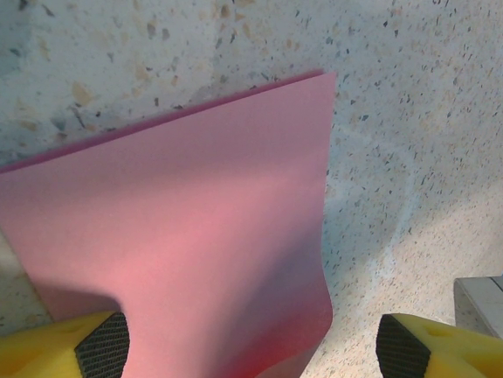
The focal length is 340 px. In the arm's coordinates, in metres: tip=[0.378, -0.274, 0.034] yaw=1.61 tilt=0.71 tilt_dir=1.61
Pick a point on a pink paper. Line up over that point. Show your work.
Pink paper: at (181, 224)
Going straight down, the gripper lands at: (204, 285)
Error right in the image: about -0.006 m
Error up in the image: about 0.025 m
Image right, in the arm's axes = (cos(yaw), sin(yaw)) = (cos(1.61), sin(1.61)) = (-0.039, 0.999)
Image up, in the arm's axes = (-sin(yaw), cos(yaw)) = (-0.999, -0.039)
Move = error right * image right + error up * image up = -0.006 * (-0.039, 0.999) + 0.025 * (-0.999, -0.039) = (-0.025, -0.007) m
Target = tip + move = (0.378, -0.274) + (-0.025, -0.007) = (0.353, -0.281) m
Length of the move = sqrt((-0.025)^2 + (-0.007)^2) = 0.026 m
Already lined up (within 0.02 m)? 0.026 >= 0.02, so no
